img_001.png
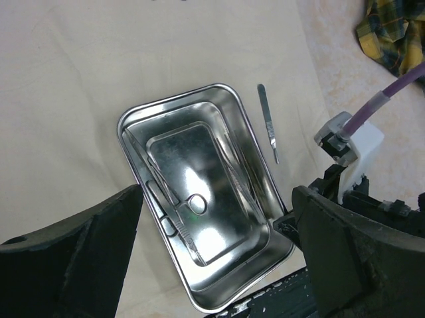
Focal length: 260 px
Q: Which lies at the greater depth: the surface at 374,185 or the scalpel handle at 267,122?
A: I think the surface at 374,185.
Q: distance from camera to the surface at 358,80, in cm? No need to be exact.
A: It's roughly 52 centimeters from the lens.
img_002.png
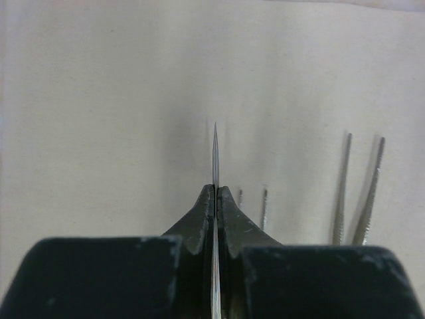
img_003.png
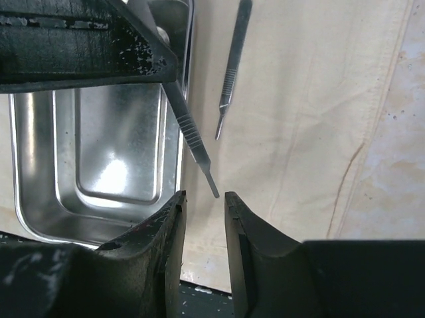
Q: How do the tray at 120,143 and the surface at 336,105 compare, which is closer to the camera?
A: The nearer one is the surface at 336,105.
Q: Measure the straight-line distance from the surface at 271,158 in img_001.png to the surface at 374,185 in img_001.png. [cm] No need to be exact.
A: Close to 25 centimeters.
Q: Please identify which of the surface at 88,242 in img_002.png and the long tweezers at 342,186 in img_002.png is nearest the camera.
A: Pretty sure it's the surface at 88,242 in img_002.png.
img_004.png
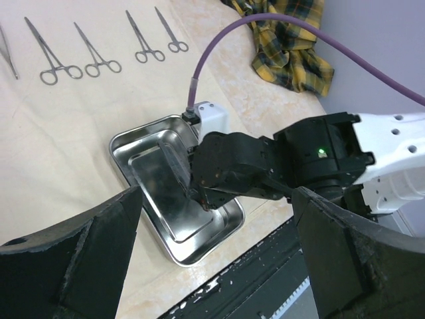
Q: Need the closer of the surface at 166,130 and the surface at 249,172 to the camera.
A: That's the surface at 249,172.
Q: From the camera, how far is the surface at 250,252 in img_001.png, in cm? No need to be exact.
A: It's 35 centimeters away.
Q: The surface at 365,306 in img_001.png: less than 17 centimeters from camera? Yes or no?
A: yes
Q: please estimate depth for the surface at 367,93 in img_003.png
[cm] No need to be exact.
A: Its depth is about 22 centimeters.
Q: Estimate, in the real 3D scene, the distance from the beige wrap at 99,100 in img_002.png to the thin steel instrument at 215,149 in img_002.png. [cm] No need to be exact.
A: Looks like 8 centimeters.
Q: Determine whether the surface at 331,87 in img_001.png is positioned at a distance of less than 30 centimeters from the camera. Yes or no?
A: no
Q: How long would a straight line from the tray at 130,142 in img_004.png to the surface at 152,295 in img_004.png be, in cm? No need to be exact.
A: Somewhere around 25 centimeters.
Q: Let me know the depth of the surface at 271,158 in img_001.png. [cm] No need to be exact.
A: Somewhere near 39 centimeters.
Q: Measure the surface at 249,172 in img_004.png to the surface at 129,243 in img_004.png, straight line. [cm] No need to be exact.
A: My estimate is 15 centimeters.
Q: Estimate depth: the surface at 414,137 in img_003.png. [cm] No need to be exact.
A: Its depth is about 23 centimeters.
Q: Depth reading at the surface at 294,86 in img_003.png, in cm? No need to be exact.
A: 23 centimeters.
